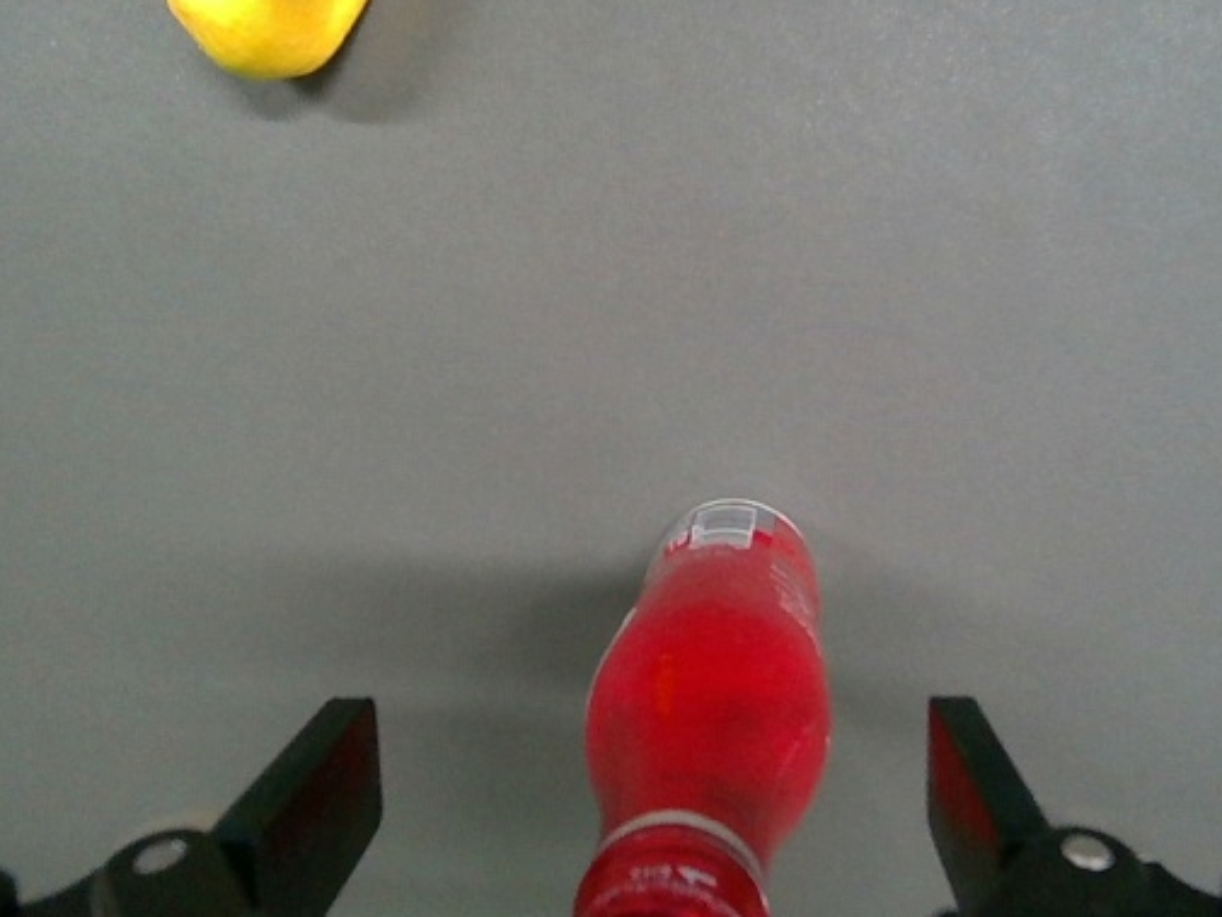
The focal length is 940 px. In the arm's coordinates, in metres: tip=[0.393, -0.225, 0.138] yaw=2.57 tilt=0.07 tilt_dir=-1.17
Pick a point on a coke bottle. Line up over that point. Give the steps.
Coke bottle: pixel (710, 746)
Where the gripper would land: (649, 690)
Gap right in the image ≈ 0.011 m
Gap up in the image ≈ -0.005 m
Image right, in the arm's axes = (cos(yaw), sin(yaw)) = (cos(2.57), sin(2.57)) = (-0.841, 0.541)
Image up, in the arm's axes = (-sin(yaw), cos(yaw)) = (-0.541, -0.841)
Move = gap right × image right + gap up × image up = 0.011 × (-0.841, 0.541) + (-0.005) × (-0.541, -0.841) = (-0.007, 0.010) m
Target = tip + move = (0.393, -0.225) + (-0.007, 0.010) = (0.386, -0.215) m
Distance to move = √((-0.007)² + 0.010²) = 0.012 m
Lined up before the move (within 0.02 m)? 0.012 < 0.02, so yes
